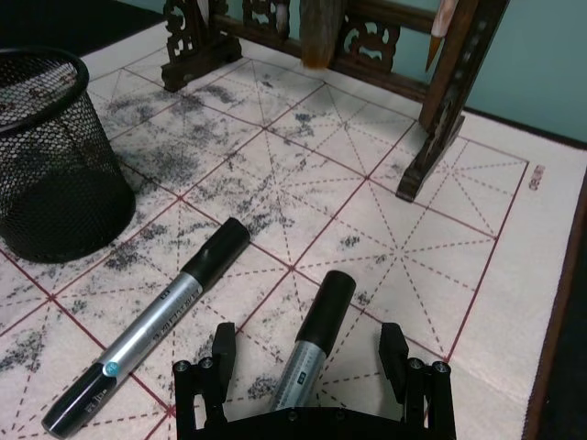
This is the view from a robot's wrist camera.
The camera is separated from the spot at (371, 394) by 7.0 inches.
The camera is separated from the spot at (583, 362) by 7.5 inches.
The camera is separated from the spot at (242, 330) by 7.9 inches.
The camera is separated from the spot at (341, 168) by 11.3 inches.
The camera is separated from the spot at (215, 57) by 14.9 inches.
The camera is separated from the spot at (247, 423) by 4.1 inches.
